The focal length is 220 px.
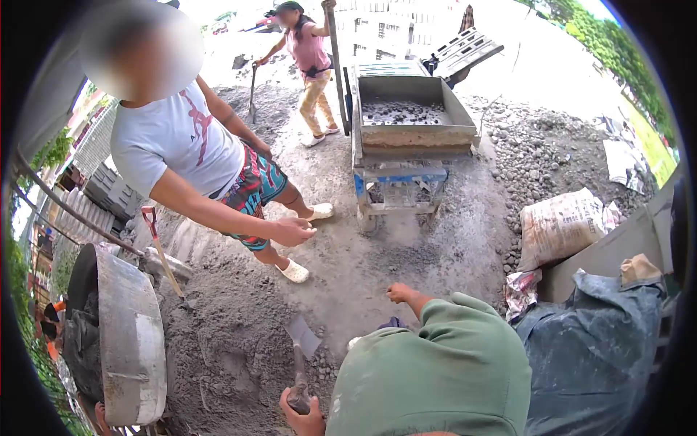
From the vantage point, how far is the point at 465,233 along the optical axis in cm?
145.7

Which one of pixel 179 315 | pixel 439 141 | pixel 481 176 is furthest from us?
pixel 481 176

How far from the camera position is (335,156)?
192.9 centimetres

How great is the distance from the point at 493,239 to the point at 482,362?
160.3 centimetres

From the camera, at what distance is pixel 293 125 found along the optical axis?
2300 millimetres

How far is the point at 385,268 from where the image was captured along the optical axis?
1449 millimetres

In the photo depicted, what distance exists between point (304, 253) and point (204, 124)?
1.147 m

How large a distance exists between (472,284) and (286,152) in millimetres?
2017

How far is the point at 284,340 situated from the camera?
4.064ft

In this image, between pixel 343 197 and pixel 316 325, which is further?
pixel 343 197

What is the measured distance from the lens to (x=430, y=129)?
705 mm

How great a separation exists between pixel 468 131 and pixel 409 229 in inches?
36.51

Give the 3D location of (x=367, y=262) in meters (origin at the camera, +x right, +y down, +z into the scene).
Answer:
(0.139, 0.216, 1.490)

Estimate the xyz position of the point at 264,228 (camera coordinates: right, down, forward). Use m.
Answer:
(-0.242, -0.006, 0.626)

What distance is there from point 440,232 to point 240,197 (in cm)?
130.9

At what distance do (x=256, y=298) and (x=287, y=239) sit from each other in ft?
3.184

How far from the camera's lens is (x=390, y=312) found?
4.449ft

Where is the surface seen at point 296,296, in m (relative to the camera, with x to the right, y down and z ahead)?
(-0.347, 0.453, 1.456)

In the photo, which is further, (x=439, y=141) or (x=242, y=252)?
(x=242, y=252)

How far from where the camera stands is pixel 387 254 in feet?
4.916

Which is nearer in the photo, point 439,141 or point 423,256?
point 439,141

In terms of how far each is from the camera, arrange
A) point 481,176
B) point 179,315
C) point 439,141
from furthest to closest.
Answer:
1. point 481,176
2. point 179,315
3. point 439,141

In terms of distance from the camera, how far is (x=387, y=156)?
0.831 meters
